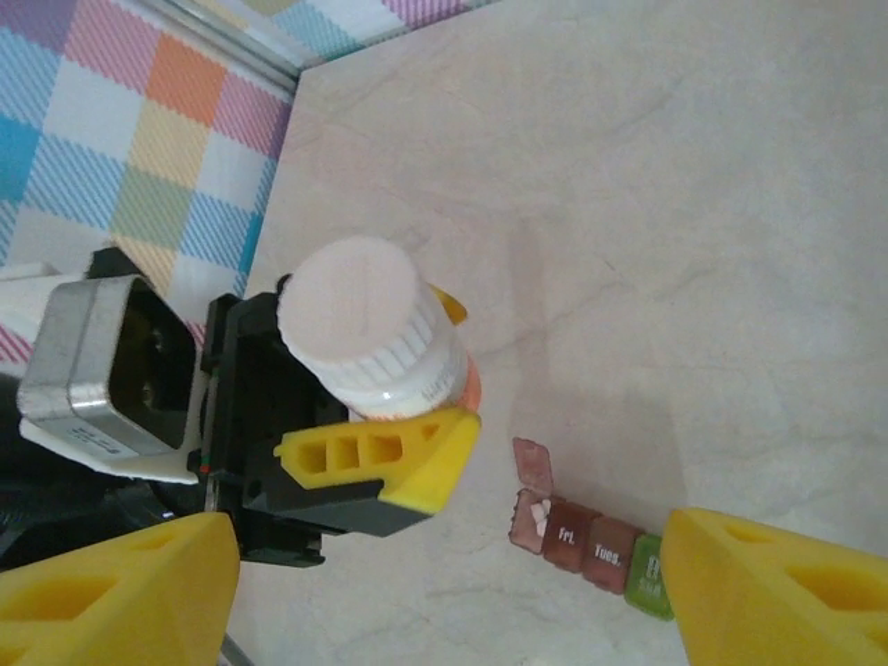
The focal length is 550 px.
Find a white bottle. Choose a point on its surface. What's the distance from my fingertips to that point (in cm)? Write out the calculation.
Where the fingertips would meet: pixel (446, 540), depth ≈ 9.3 cm
White bottle: pixel (369, 325), depth ≈ 13.9 cm
Ahead = object depth − fingertip depth = 13.9 − 9.3 = 4.6 cm
Right of the fingertips ≈ -1.9 cm
Down from the fingertips ≈ -3.8 cm
Total distance = √(ahead² + right² + down²) = √(4.6² + (-1.9)² + (-3.8)²) = 6.3 cm
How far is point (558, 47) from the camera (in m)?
0.456
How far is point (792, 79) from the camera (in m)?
0.329
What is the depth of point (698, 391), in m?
0.331
